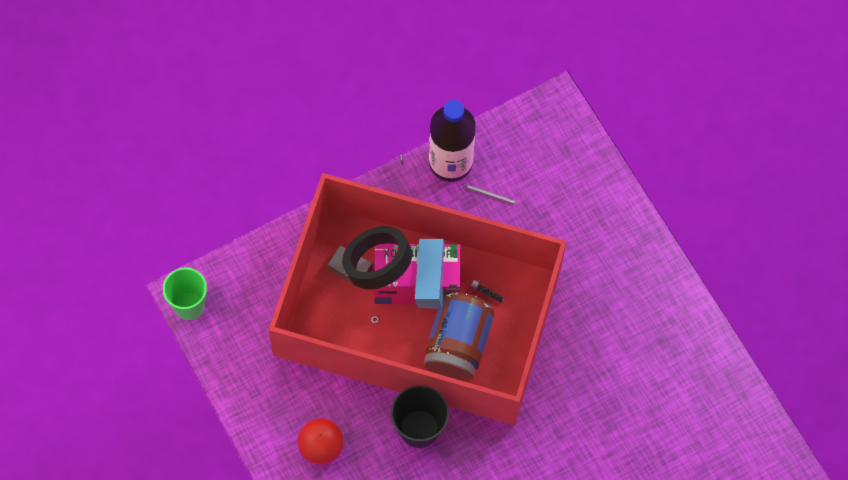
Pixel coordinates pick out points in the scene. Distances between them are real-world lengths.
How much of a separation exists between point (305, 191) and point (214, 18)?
410 mm

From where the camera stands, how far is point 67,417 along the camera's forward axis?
396.9 cm

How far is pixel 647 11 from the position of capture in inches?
168.56

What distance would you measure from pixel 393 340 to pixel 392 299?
0.204ft

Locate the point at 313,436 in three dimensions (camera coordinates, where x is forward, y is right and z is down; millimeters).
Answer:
(3176, -161, 287)

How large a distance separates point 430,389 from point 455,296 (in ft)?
0.489

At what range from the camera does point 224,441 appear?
395.6cm

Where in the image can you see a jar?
[459,336]

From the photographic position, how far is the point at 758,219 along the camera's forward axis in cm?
412.4

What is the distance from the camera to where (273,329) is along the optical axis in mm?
3174

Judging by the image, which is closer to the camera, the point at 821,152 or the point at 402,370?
the point at 402,370

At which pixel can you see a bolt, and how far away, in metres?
[484, 290], 3.309 metres

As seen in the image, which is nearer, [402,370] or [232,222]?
[402,370]

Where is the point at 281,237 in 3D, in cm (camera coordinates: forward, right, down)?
(335.5, -22.0, -0.4)

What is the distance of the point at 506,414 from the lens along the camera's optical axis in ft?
10.538

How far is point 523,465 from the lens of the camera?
3.228 m

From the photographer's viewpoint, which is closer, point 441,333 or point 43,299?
point 441,333

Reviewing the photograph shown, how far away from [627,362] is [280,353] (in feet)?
1.717

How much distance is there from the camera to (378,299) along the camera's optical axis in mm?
3294
